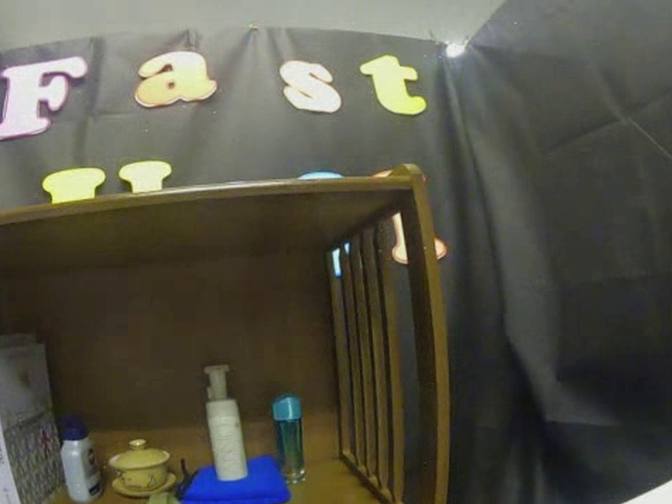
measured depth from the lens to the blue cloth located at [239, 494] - 469 millimetres
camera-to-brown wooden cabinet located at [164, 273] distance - 652 millimetres
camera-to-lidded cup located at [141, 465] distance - 474 millimetres
